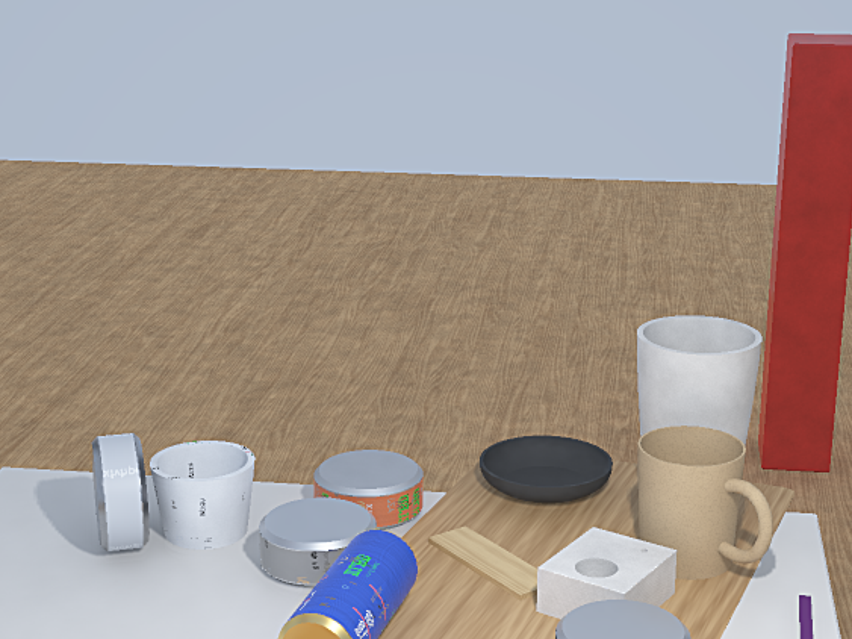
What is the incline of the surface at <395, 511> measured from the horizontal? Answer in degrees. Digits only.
90

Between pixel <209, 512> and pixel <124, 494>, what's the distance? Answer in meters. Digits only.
0.067

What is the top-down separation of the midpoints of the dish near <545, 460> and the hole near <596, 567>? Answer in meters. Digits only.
0.213

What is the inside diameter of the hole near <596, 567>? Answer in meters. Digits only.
0.030

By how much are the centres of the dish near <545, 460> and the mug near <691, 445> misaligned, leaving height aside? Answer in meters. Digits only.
0.160

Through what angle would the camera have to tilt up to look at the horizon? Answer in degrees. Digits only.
18

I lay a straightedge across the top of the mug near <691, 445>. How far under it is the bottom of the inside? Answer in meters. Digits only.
0.087

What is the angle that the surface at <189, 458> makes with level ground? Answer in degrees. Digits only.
83

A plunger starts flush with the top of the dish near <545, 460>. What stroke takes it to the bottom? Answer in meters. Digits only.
0.020

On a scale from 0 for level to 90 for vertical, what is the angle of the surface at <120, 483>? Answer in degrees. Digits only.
58

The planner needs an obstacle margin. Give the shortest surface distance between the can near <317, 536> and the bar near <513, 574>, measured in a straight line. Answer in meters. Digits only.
0.044

